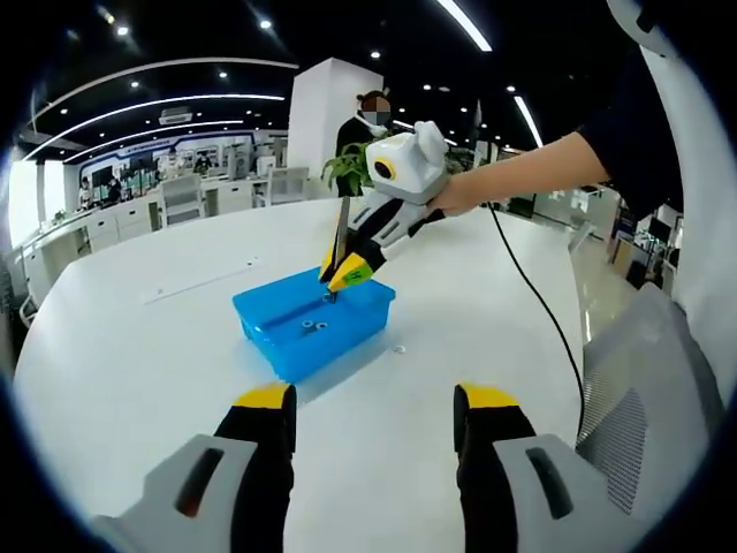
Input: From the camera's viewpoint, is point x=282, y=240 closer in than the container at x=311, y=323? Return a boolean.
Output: false
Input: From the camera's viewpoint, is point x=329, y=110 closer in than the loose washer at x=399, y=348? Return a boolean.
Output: false
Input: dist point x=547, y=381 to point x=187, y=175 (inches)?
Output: 107.3 inches
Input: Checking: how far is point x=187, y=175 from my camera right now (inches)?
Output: 66.2 inches
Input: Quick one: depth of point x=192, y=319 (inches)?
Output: 10.9 inches
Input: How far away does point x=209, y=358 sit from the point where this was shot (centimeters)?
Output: 22.2 centimeters
